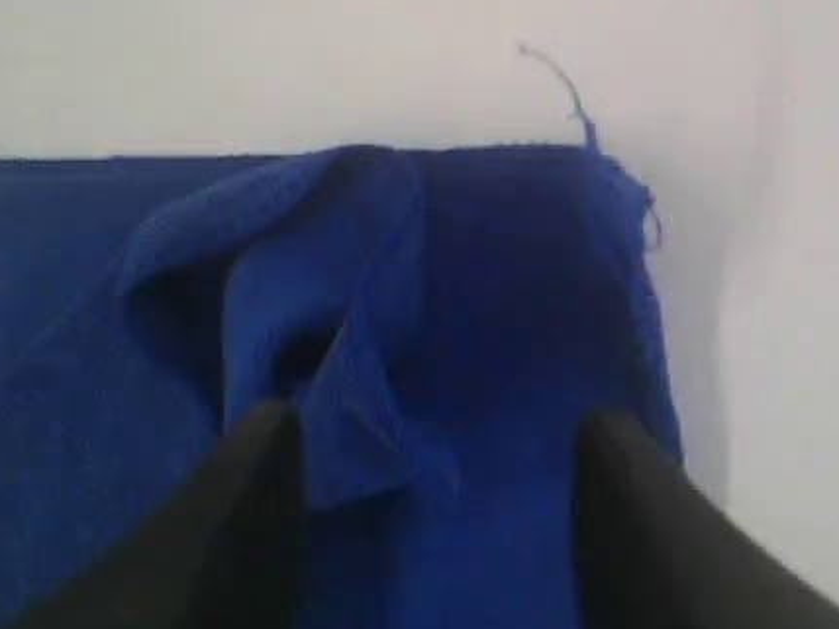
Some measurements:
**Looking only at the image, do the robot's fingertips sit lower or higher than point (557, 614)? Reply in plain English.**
The robot's fingertips are higher in the image.

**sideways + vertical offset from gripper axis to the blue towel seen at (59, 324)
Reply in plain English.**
You'd move 10.1 centimetres left and 4.8 centimetres down.

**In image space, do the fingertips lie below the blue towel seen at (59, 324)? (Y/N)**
Y.

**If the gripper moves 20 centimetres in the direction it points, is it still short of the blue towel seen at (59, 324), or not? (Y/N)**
N

